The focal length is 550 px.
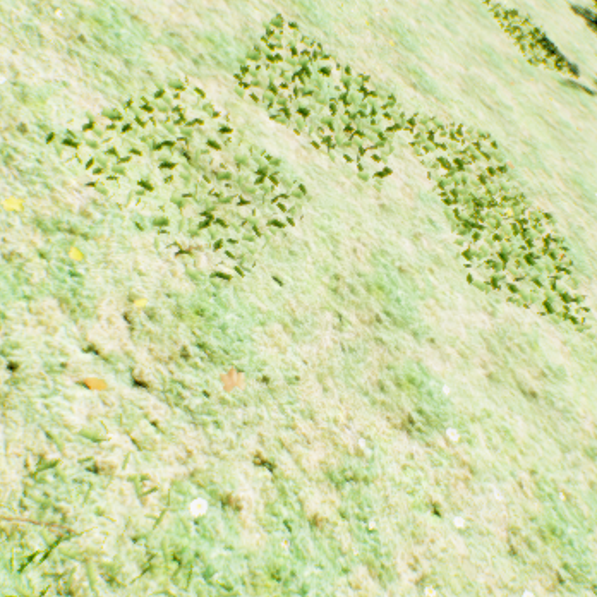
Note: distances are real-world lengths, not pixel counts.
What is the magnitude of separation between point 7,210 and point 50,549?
1.63 meters

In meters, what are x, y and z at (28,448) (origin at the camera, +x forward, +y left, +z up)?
(2.40, 1.10, -0.61)

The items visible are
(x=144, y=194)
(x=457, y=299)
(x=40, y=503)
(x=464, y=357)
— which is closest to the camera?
(x=40, y=503)

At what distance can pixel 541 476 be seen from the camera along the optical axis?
370 centimetres

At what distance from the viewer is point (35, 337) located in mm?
2636

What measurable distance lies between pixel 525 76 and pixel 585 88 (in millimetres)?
2079

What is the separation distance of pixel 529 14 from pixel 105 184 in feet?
31.9

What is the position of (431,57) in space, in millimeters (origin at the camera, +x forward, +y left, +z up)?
(6484, -1649, 2966)

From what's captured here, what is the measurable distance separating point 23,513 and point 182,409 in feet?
2.53

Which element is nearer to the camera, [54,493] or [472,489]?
[54,493]

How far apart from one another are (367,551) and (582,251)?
4.40m

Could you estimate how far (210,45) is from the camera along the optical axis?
14.5 ft

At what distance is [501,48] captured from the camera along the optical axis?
7954 millimetres

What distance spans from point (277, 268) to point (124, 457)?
148cm

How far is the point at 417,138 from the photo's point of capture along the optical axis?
5.28m

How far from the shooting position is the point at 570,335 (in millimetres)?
4782

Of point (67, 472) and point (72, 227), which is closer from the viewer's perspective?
point (67, 472)

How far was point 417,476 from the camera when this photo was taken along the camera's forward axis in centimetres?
323

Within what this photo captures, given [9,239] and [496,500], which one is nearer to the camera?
[9,239]

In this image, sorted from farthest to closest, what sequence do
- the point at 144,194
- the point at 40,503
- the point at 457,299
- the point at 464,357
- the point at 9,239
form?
1. the point at 457,299
2. the point at 464,357
3. the point at 144,194
4. the point at 9,239
5. the point at 40,503

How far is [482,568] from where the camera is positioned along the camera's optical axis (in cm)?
311

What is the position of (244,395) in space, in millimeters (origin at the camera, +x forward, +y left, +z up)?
(2974, 272, -507)

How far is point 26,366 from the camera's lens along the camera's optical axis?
8.38ft
